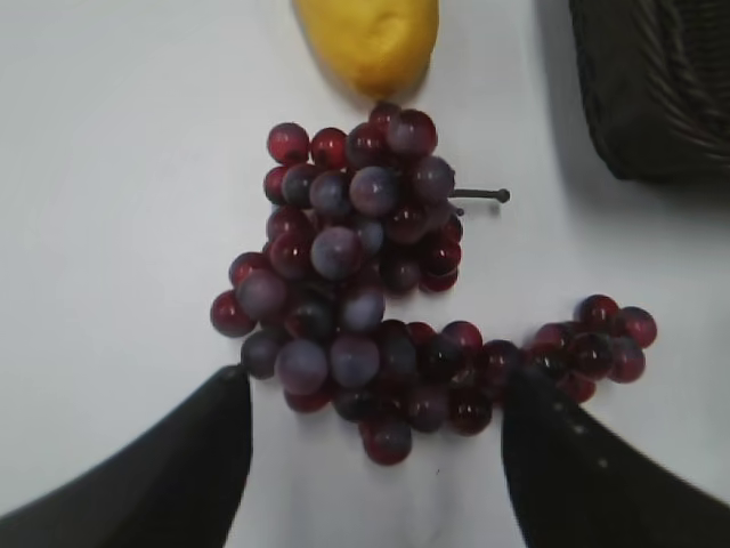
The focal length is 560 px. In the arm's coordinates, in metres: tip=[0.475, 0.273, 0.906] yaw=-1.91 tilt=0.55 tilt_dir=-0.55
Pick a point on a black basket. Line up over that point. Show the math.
Black basket: pixel (662, 91)
Spot straight below the gripper: (344, 392)
Gap right in the image: about 0.099 m
Gap up in the image: about 0.099 m
Image right, in the arm's axes = (cos(yaw), sin(yaw)) = (cos(-1.91), sin(-1.91)) = (-0.333, -0.943)
Image up, in the arm's axes = (-sin(yaw), cos(yaw)) = (0.943, -0.333)
Move = gap right * image right + gap up * image up = 0.099 * (-0.333, -0.943) + 0.099 * (0.943, -0.333) = (0.060, -0.126) m
Goal = tip + move = (0.475, 0.273) + (0.060, -0.126) = (0.535, 0.147) m
Length of the move = sqrt(0.060^2 + (-0.126)^2) = 0.140 m
Already lined up (within 0.02 m)? 0.140 >= 0.02, so no
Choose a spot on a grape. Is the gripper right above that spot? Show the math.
Grape: pixel (366, 297)
Spot straight below the gripper: (344, 392)
Gap right in the image: about 0.005 m
Gap up in the image: about 0.033 m
Image right, in the arm's axes = (cos(yaw), sin(yaw)) = (cos(-1.91), sin(-1.91)) = (-0.333, -0.943)
Image up, in the arm's axes = (-sin(yaw), cos(yaw)) = (0.943, -0.333)
Move = gap right * image right + gap up * image up = 0.005 * (-0.333, -0.943) + 0.033 * (0.943, -0.333) = (0.029, -0.016) m
Goal = tip + move = (0.475, 0.273) + (0.029, -0.016) = (0.504, 0.257) m
Length of the move = sqrt(0.029^2 + (-0.016)^2) = 0.033 m
Lined up (within 0.02 m)? 0.033 >= 0.02, so no
